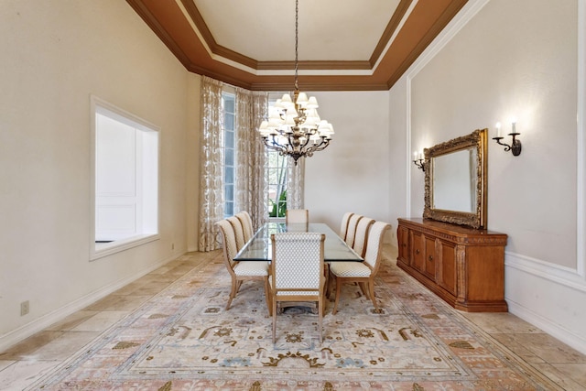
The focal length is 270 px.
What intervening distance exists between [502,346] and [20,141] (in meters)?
4.06

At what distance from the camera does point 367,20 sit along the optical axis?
4.30 meters

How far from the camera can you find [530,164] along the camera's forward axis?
2.46 m

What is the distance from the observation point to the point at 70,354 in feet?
6.46

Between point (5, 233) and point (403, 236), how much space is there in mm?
4463

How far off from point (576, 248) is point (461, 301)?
106 centimetres

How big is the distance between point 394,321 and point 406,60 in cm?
457

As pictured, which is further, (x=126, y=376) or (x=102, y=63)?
(x=102, y=63)

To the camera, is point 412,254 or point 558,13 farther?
point 412,254

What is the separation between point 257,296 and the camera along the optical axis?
10.3 feet

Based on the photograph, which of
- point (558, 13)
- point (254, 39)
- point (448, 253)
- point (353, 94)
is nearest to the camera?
point (558, 13)

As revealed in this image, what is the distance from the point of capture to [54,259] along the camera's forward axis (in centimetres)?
245

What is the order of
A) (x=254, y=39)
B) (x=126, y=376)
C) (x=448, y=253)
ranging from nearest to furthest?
(x=126, y=376)
(x=448, y=253)
(x=254, y=39)

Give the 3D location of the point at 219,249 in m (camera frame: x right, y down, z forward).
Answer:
(-1.48, 1.09, 5.46)

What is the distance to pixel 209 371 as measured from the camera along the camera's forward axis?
181 centimetres

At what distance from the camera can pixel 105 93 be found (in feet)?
10.0

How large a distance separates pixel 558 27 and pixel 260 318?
3.54 m

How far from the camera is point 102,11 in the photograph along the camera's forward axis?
2965mm

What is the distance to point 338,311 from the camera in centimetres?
273

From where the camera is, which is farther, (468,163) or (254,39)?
(254,39)

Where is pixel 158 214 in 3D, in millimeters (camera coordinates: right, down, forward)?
(-2108, 302, 4270)

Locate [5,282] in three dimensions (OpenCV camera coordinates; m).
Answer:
(-2.15, 0.65, 2.03)

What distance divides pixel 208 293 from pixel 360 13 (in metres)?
4.50
